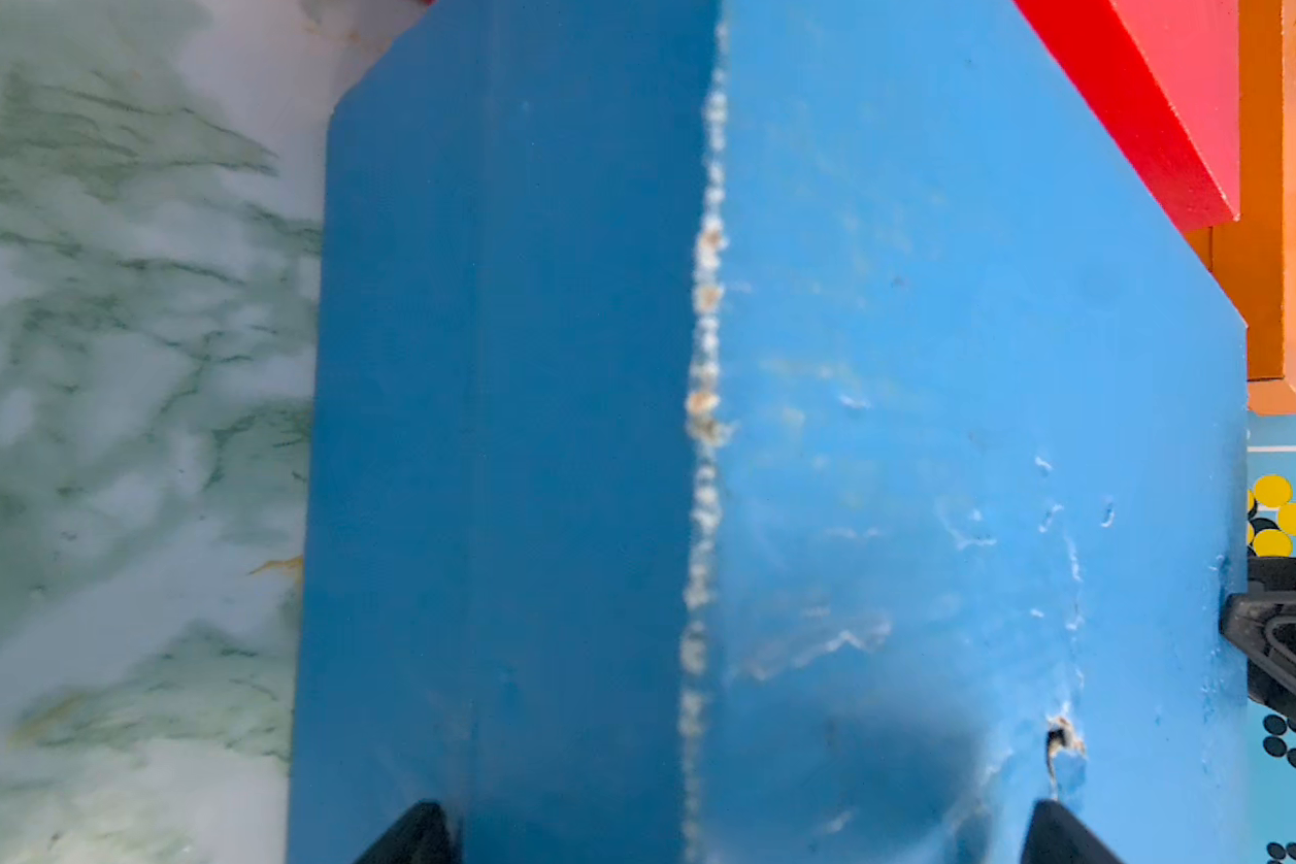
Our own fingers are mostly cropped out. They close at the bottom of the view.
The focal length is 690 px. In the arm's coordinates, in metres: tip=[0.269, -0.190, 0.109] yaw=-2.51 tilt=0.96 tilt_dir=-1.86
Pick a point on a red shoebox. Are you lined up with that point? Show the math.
Red shoebox: at (1126, 28)
Going straight down, the gripper lands at: (724, 838)
Offset right in the picture ≈ 0.108 m
Offset up in the picture ≈ 0.144 m
Picture right, in the arm's axes = (cos(yaw), sin(yaw)) = (cos(-2.51), sin(-2.51)) = (-0.807, -0.590)
Picture up, in the arm's axes = (-sin(yaw), cos(yaw)) = (0.590, -0.807)
Move = offset right * picture right + offset up * picture up = 0.108 * (-0.807, -0.590) + 0.144 * (0.590, -0.807) = (-0.002, -0.180) m
New position = tip + move = (0.269, -0.190) + (-0.002, -0.180) = (0.267, -0.370) m
Distance to move = sqrt((-0.002)^2 + (-0.180)^2) = 0.180 m
Lined up (within 0.02 m)? 0.180 >= 0.02, so no
